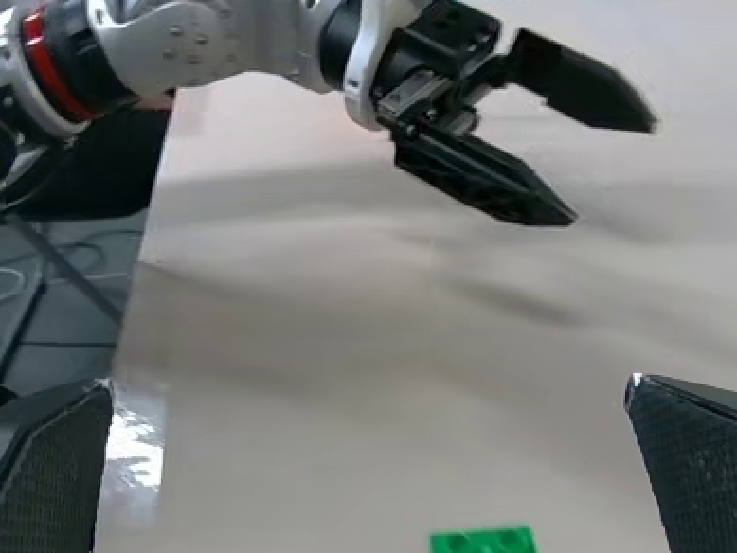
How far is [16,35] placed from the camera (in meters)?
0.347

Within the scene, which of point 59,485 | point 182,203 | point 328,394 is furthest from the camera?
point 182,203

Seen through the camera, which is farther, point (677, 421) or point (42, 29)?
point (42, 29)

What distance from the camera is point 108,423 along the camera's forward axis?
0.094 metres

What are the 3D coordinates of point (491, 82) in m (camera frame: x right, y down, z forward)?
(0.054, -0.087, 0.346)

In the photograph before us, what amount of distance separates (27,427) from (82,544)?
0.062ft

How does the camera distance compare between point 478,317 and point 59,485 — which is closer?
point 59,485

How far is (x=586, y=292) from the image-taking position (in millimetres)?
348

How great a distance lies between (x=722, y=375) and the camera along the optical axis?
30.0 centimetres

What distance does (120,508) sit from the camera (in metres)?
0.259

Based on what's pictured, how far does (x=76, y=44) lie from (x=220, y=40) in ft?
0.225

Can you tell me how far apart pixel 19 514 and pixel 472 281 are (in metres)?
0.305

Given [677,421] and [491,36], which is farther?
[491,36]

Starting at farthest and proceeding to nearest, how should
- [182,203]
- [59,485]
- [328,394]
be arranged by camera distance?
[182,203]
[328,394]
[59,485]

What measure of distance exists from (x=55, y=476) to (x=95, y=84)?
1.025 feet

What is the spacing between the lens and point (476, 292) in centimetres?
35.2

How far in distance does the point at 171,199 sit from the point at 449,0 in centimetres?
20.6

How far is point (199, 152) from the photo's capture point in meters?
0.497

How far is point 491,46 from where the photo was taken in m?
0.325

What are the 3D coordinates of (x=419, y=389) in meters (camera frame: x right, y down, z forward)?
(0.020, 0.045, 0.299)

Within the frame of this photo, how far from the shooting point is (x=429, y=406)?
29.0 centimetres

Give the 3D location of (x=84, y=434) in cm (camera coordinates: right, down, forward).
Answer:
(-3.3, 1.9, 8.4)
